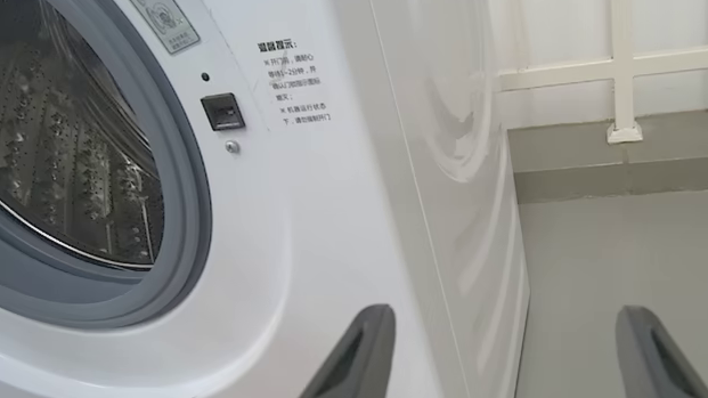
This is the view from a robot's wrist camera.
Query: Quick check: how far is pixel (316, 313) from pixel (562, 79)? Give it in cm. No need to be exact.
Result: 86 centimeters.
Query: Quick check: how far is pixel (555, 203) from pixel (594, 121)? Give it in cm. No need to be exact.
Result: 26 centimeters.
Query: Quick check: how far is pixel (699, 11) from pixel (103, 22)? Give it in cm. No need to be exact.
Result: 106 centimeters.
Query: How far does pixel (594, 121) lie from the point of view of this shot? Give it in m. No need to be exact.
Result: 1.19 meters.
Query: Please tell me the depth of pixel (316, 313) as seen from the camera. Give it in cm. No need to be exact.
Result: 42 centimeters.
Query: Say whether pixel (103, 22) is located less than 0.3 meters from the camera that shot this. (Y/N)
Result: N.
